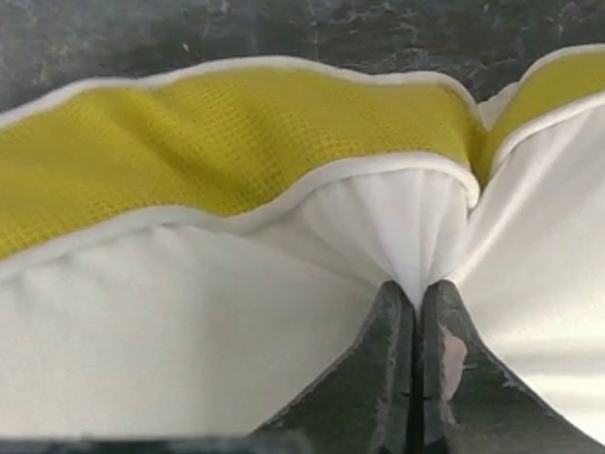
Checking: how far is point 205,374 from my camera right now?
around 16.1 cm
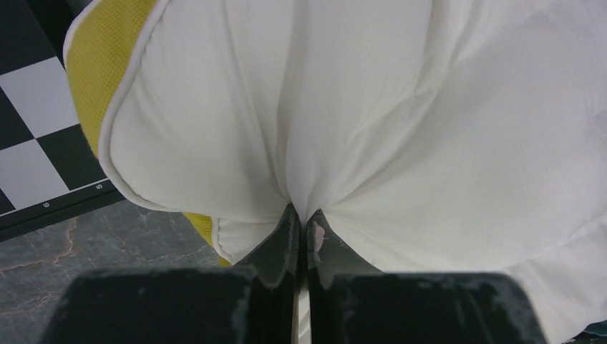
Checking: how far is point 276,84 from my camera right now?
around 13.9 cm
